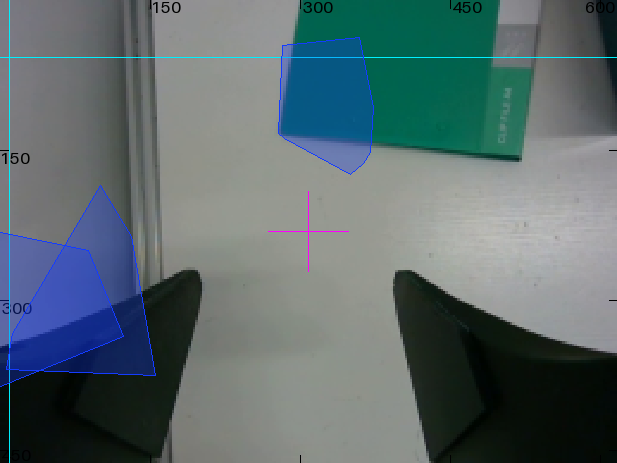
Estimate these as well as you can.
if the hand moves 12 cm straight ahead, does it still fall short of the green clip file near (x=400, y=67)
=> Yes.
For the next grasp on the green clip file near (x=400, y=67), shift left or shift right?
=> right
